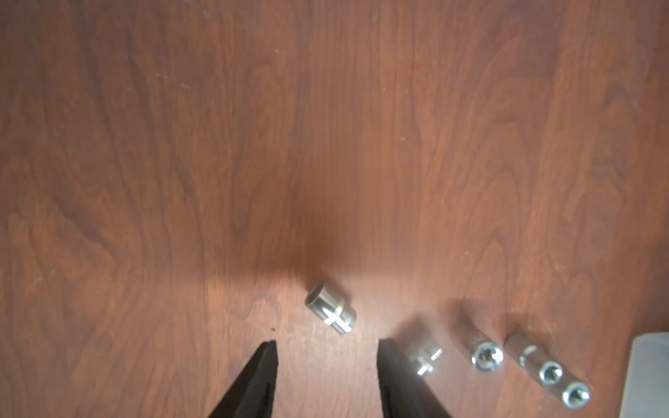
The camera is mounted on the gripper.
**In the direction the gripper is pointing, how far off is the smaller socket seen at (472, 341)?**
Still 2.4 cm.

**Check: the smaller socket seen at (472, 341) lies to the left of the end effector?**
no

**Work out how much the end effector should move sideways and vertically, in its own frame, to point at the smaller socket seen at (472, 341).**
The gripper should go 7.9 cm right and 2.9 cm down.

